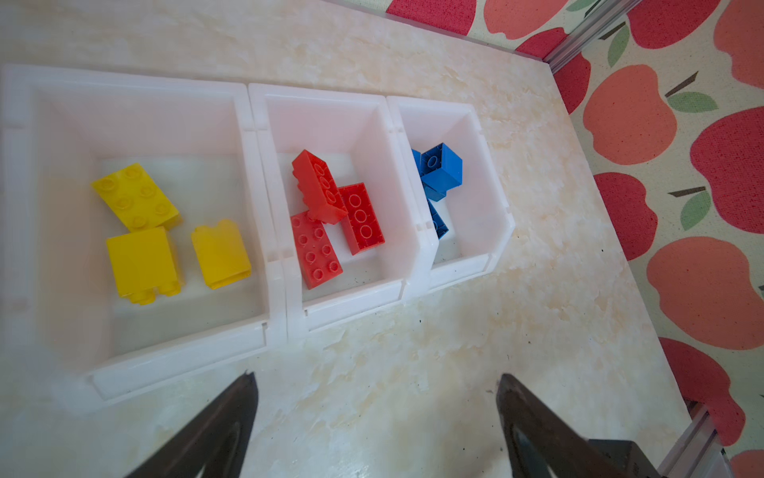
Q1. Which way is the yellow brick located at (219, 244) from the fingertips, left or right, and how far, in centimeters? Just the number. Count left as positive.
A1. 11.7

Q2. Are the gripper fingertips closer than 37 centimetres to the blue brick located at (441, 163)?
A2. Yes

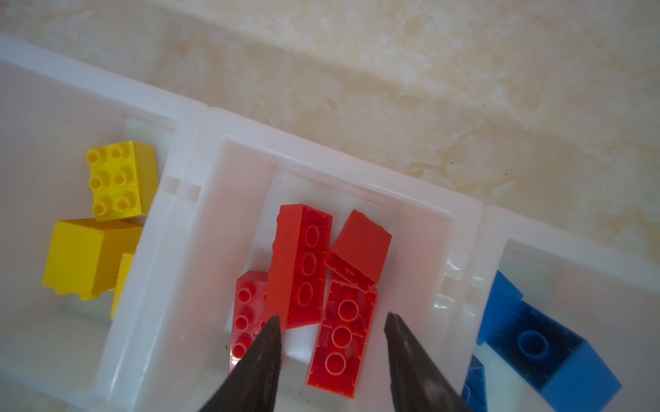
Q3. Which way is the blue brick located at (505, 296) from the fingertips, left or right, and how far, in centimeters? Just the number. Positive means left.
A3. -10.3

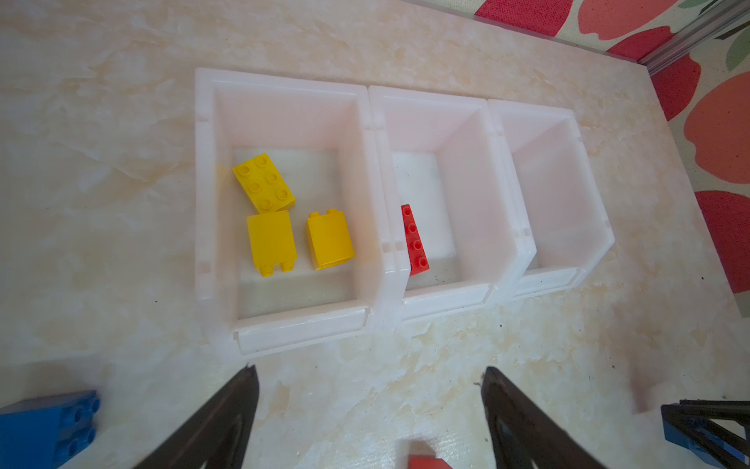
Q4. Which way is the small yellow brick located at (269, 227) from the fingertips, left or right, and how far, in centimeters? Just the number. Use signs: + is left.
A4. 7.6

